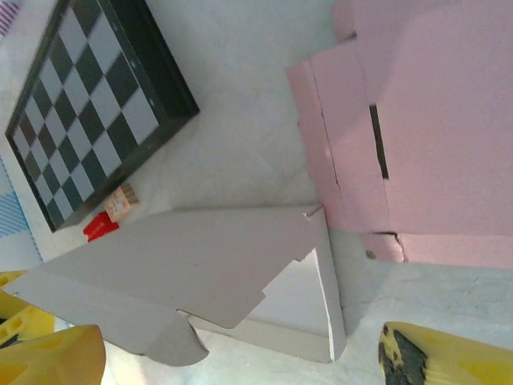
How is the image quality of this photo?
The photo is evenly lit but somewhat soft and grainy, with low detail.
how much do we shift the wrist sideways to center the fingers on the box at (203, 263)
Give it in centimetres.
2.2 cm left
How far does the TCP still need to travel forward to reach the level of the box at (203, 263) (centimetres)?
approximately 12.2 cm
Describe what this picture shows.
A black-edged checkered board, a grey-white piece of folded cardboard, a pink piece of cardboard and a couple of small objects lie on a pale surface, with yellow gripper parts at the bottom edge.
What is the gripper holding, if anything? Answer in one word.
Nothing
